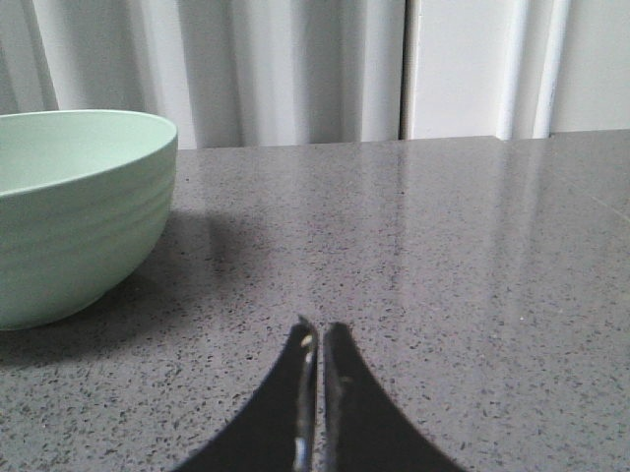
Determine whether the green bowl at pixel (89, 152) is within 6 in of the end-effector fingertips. No.
